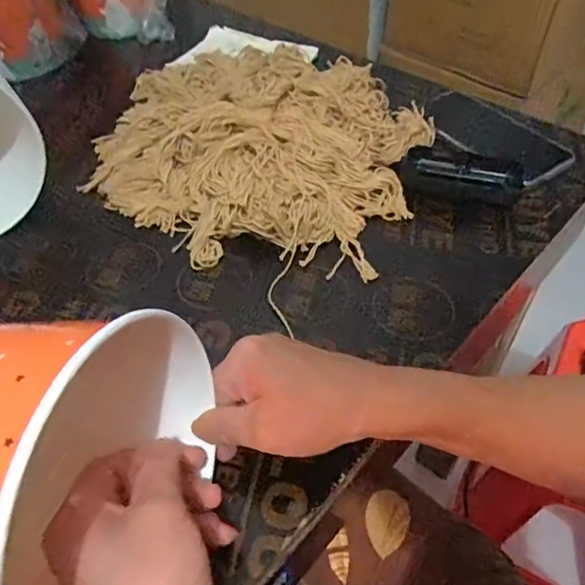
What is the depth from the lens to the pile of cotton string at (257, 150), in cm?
51.7
